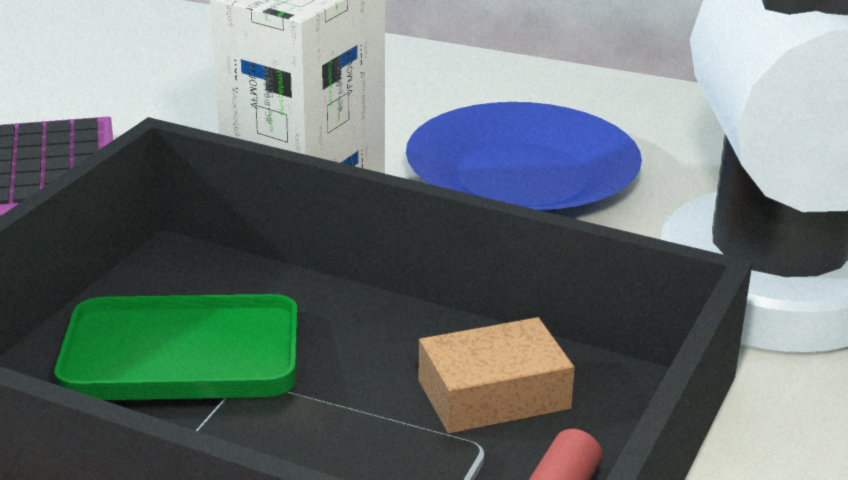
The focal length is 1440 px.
Input: Does the box at column 495, row 374 measure wider than 9 centimetres across?
Output: nope
Input: The box at column 495, row 374 — how long is it? Spell it out.
Output: eight centimetres
Input: From the camera, how far is the plate? Spell it out.
Output: one hundred one centimetres
Input: The phone at column 342, row 440 to the tray at column 180, row 347, how far? Spell it out.
Output: twelve centimetres
